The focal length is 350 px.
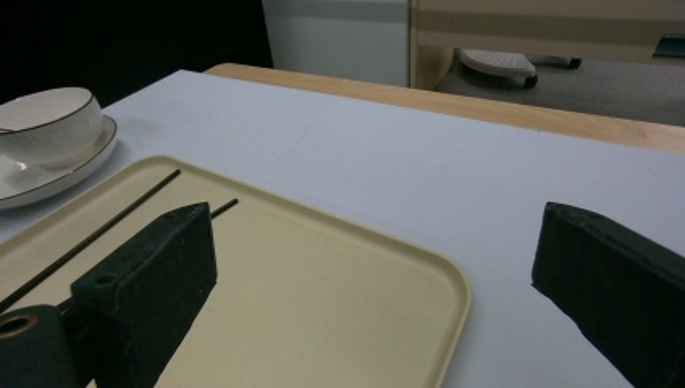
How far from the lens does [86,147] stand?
395mm

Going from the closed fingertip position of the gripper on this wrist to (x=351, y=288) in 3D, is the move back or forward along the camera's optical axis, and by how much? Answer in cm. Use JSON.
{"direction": "forward", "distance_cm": 13.7}

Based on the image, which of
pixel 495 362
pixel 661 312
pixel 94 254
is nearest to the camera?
pixel 661 312

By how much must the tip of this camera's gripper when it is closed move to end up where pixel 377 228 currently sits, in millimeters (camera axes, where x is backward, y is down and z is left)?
(-181, 23, -21)

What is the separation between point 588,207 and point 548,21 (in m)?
1.135

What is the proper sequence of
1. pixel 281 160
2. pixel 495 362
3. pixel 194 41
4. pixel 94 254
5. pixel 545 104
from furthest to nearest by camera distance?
pixel 545 104 > pixel 194 41 > pixel 281 160 > pixel 94 254 > pixel 495 362

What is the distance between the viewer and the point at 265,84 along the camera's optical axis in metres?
0.552

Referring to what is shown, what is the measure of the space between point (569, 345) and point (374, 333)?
115 millimetres

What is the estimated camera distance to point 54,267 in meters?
0.291

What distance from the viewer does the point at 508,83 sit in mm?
1699

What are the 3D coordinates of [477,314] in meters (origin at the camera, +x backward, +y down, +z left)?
(-0.227, 0.078, -0.088)

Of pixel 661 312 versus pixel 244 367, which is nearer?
pixel 661 312

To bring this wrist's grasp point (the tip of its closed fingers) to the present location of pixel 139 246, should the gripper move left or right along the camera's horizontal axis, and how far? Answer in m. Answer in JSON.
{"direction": "left", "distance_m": 0.048}

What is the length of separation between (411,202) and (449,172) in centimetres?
5.9

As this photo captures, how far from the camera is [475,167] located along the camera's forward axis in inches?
13.48

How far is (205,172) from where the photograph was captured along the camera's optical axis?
0.363 metres

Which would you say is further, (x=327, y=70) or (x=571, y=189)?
(x=327, y=70)

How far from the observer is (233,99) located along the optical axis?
52.0 centimetres

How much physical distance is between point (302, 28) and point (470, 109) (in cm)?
131.6

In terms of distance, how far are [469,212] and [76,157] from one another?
16.72 inches

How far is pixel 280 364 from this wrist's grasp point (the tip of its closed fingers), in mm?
148

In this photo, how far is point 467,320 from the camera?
0.225m

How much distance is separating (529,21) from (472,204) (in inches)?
45.80

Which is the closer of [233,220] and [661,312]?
[661,312]

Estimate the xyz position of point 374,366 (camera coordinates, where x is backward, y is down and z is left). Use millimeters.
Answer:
(-207, 102, -19)

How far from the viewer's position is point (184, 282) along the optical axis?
0.247ft

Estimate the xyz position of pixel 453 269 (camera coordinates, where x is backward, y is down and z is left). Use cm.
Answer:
(-24.3, 5.2, -7.7)
